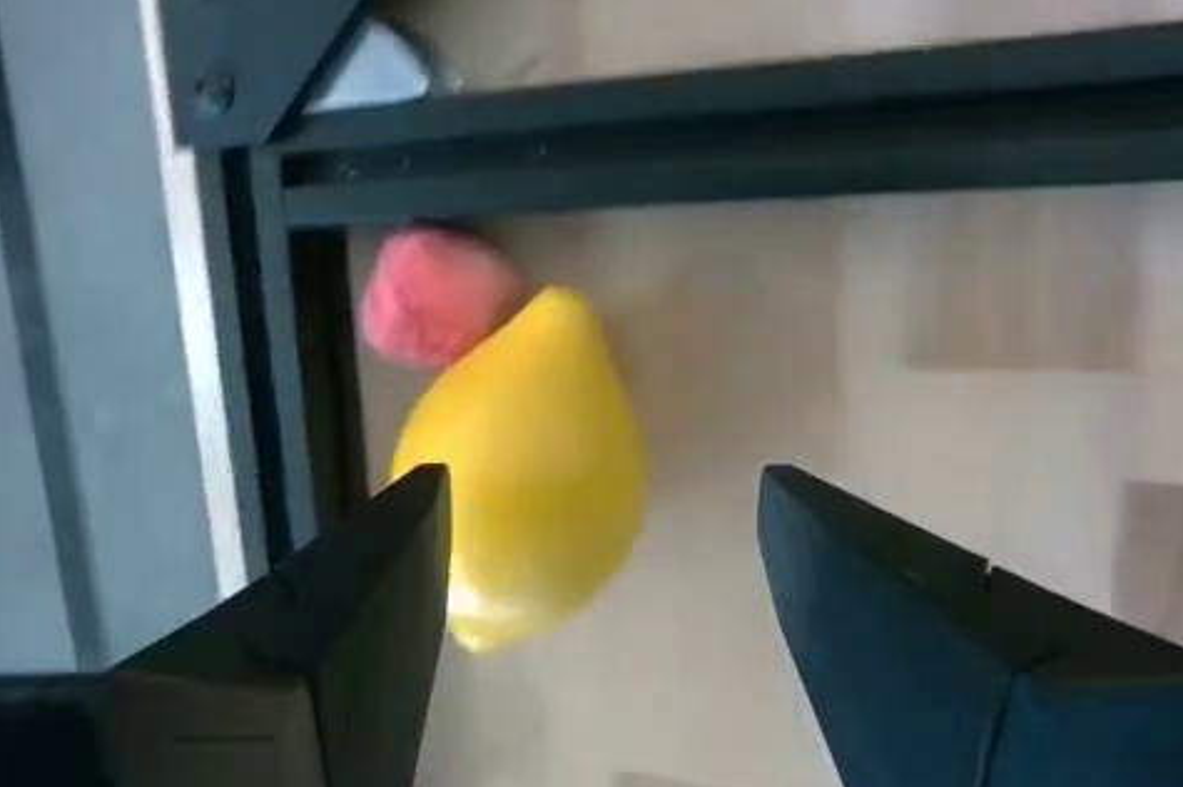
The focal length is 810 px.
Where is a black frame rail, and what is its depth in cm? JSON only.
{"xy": [803, 125], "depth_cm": 12.0}
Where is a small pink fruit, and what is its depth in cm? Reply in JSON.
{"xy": [434, 297], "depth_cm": 13.9}
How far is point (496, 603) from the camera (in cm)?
12.5
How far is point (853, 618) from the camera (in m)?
0.082
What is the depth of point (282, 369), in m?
0.155
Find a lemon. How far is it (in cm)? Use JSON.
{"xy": [531, 476], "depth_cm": 12.5}
